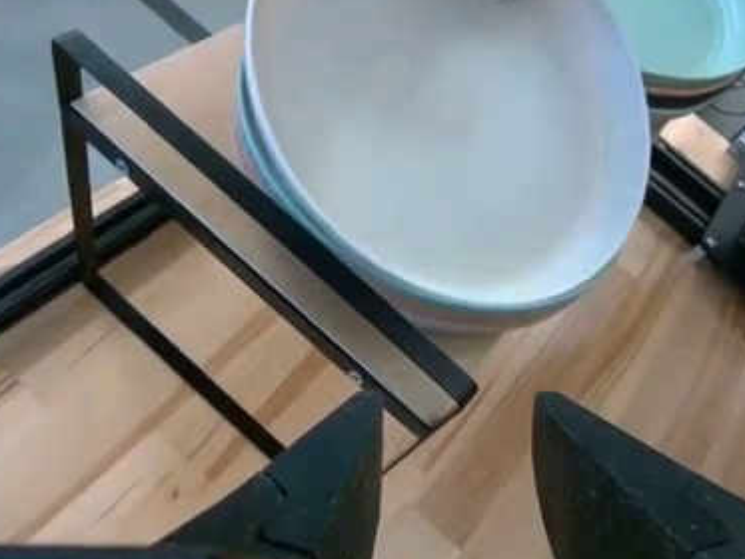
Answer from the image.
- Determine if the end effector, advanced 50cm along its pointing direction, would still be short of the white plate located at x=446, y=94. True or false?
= false
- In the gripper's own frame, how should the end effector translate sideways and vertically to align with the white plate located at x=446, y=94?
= right 0.7cm and up 4.6cm
